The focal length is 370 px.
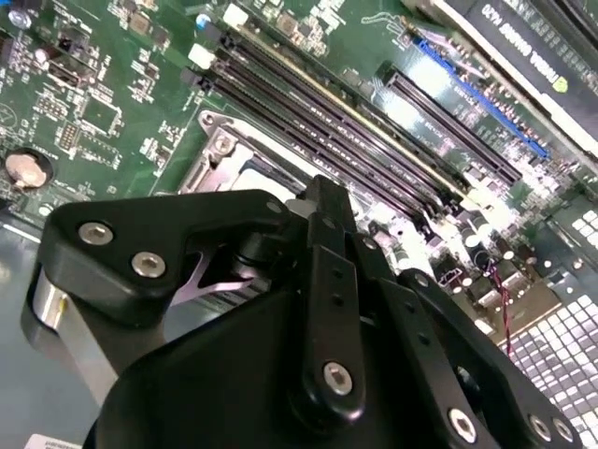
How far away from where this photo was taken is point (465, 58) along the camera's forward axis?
0.114 metres

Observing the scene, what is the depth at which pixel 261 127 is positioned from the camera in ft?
0.614

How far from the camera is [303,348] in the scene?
0.226 feet

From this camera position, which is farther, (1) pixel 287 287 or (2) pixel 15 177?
(2) pixel 15 177

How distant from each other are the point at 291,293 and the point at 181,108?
129mm

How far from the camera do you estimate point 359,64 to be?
17.0 centimetres

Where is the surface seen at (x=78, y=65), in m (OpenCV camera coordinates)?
(-0.100, -0.071, 0.167)

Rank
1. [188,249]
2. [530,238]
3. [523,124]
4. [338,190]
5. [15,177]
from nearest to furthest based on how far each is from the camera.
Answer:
[188,249] → [338,190] → [523,124] → [15,177] → [530,238]

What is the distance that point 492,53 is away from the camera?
102 mm

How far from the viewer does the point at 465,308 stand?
23.5 centimetres

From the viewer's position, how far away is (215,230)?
96 mm

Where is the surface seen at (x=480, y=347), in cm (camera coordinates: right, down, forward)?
(5.0, 3.4, 10.0)

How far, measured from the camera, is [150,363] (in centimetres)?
6.1

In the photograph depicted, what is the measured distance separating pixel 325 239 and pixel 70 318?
0.067 meters

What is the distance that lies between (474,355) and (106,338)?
89 millimetres

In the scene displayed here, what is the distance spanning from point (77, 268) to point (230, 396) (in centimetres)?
3.8

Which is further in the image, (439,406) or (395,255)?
(395,255)

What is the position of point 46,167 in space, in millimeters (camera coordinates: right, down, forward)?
(-135, -29, 196)

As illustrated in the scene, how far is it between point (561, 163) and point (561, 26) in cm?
7.0

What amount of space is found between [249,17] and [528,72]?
110 millimetres

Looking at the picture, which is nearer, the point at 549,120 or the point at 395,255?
the point at 549,120

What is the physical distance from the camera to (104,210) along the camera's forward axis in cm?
8.2

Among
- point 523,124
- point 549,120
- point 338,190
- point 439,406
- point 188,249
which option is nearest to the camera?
point 439,406
